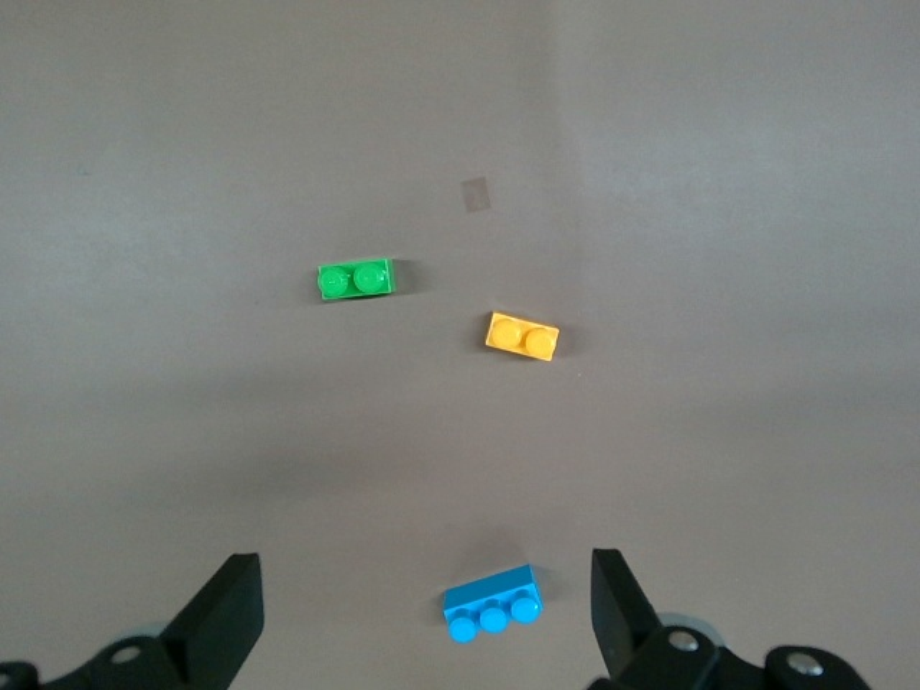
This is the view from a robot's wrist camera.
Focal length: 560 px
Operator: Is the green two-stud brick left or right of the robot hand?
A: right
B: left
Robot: B
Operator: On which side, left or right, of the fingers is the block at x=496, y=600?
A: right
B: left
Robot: A
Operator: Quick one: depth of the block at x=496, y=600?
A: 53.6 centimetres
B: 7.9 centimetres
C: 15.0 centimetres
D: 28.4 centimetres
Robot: A
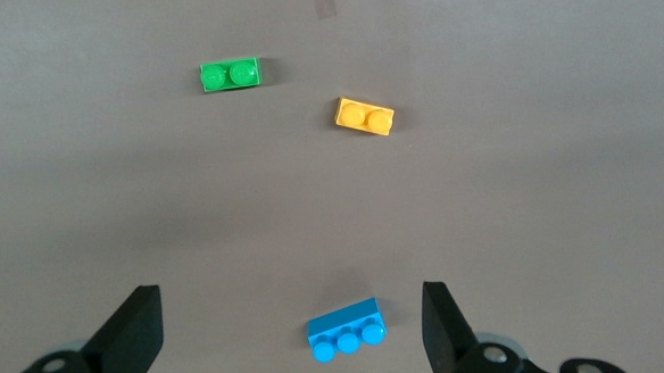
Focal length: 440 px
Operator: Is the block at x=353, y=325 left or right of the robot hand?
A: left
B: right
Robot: B
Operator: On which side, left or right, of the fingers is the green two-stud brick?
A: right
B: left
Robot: B
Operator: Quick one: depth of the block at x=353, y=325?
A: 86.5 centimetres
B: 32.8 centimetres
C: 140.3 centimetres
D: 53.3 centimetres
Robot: D
